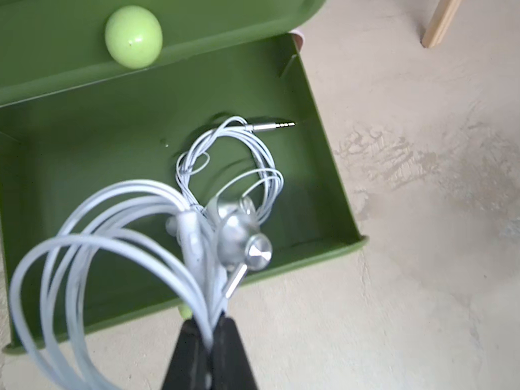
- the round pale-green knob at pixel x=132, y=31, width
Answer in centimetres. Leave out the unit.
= 2.1
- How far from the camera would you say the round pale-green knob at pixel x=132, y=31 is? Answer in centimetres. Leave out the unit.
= 12.4
